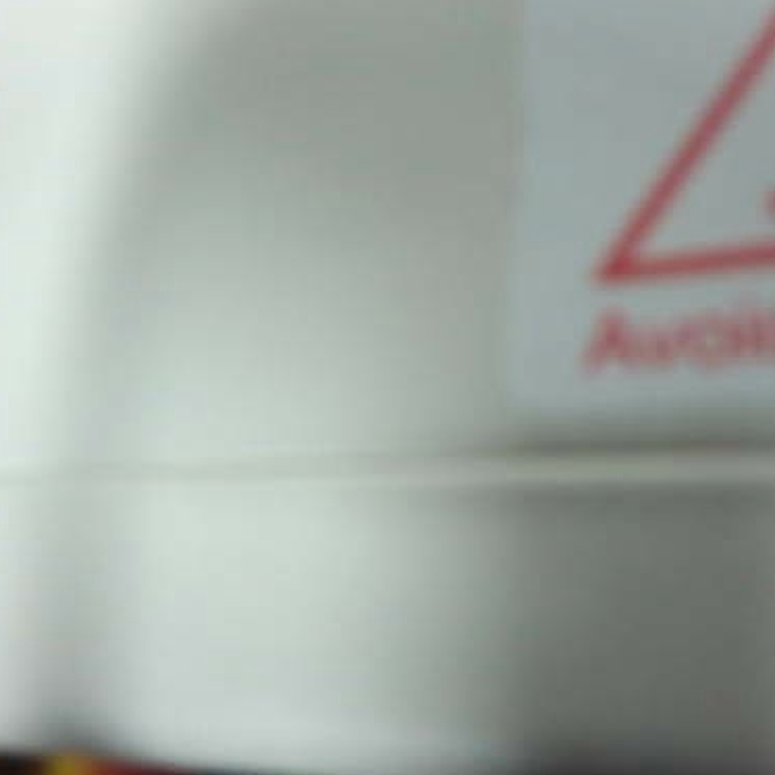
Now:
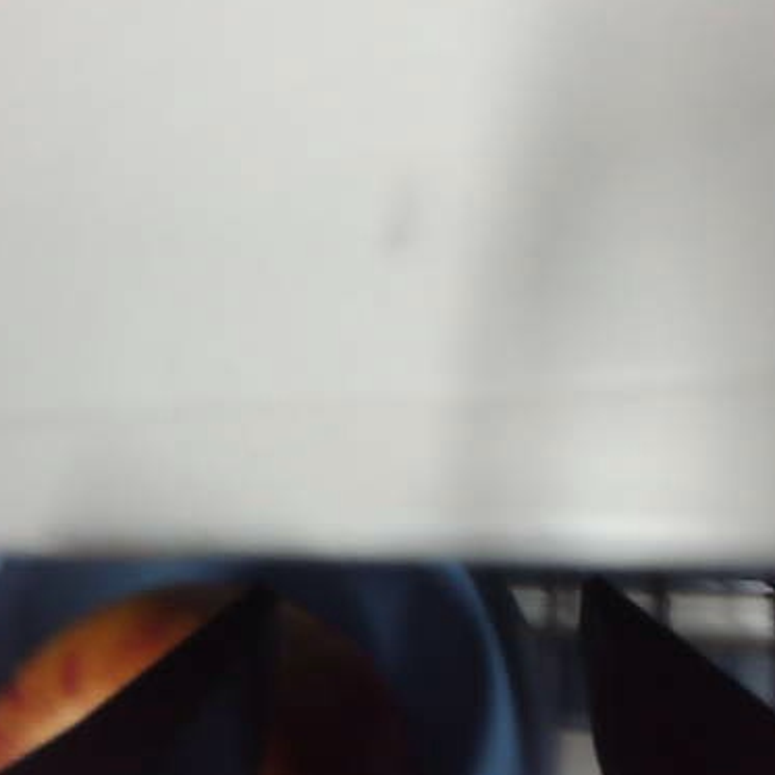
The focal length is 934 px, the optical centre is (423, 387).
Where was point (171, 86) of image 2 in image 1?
out of view
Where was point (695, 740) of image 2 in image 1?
on the gripper
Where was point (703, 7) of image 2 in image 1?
out of view
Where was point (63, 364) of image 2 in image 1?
out of view
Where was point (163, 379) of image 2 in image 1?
out of view
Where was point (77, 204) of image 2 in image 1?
out of view
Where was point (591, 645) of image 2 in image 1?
on the gripper
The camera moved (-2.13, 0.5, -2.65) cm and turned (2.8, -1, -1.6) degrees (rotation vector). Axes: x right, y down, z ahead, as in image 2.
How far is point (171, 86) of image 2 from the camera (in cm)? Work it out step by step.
In image 1: out of view, so can't triangulate
Estimated depth ~ 9.4 cm
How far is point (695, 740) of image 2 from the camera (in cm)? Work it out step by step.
In image 1: it moves with the camera, so can't triangulate
Estimated depth ~ 8.2 cm
